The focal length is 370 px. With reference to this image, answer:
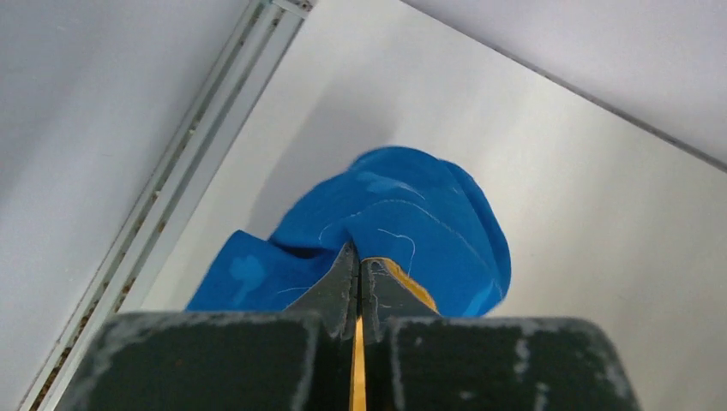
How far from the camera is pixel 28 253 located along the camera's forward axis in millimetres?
330

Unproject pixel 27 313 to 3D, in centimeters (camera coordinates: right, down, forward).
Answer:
(-33.7, 10.7, 36.4)

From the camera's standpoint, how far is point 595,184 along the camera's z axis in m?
0.40

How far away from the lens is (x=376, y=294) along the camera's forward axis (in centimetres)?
9.1

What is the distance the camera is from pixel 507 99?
40.5cm

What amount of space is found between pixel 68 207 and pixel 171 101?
14.9 cm

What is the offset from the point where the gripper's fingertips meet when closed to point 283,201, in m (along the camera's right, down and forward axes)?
(-0.086, -0.023, 0.243)

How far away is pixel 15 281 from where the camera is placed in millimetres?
331

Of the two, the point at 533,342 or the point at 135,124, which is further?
the point at 135,124

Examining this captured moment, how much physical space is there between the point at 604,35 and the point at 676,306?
0.29 meters

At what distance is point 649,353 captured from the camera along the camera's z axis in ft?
1.27

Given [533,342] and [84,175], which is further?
[84,175]

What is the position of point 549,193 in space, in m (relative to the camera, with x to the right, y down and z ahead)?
(0.200, -0.014, 0.399)

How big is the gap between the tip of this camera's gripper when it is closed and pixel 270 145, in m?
0.28

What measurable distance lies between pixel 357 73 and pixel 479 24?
14.1cm

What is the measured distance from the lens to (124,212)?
42.7 centimetres

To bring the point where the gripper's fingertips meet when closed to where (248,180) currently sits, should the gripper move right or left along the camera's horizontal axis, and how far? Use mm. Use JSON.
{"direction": "left", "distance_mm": 124}

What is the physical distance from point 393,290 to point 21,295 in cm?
42.2

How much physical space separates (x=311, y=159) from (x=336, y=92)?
80 millimetres

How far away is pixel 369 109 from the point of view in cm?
40.1

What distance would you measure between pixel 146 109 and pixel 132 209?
13.2 centimetres

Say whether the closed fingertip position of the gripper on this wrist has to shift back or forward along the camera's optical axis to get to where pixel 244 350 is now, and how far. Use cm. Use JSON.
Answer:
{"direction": "back", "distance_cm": 11.7}

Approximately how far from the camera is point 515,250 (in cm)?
39.3

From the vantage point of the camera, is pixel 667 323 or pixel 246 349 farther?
pixel 667 323

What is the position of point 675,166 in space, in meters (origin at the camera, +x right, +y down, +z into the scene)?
(0.341, -0.044, 0.402)
